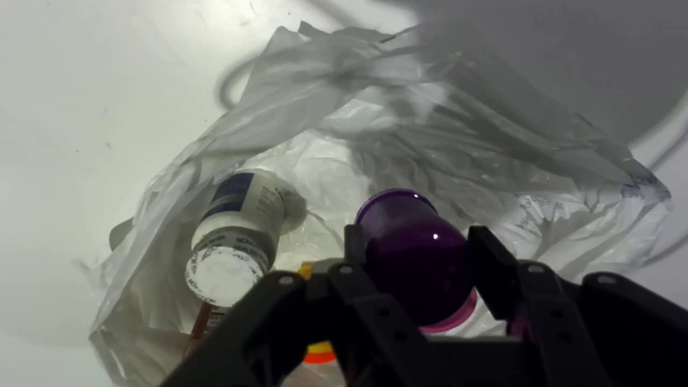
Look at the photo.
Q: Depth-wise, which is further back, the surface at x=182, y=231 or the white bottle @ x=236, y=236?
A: surface at x=182, y=231
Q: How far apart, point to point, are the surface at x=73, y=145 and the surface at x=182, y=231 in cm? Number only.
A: 8.7
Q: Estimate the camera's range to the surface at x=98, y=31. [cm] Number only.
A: 22.2
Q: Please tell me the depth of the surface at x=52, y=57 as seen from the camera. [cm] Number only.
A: 22.8
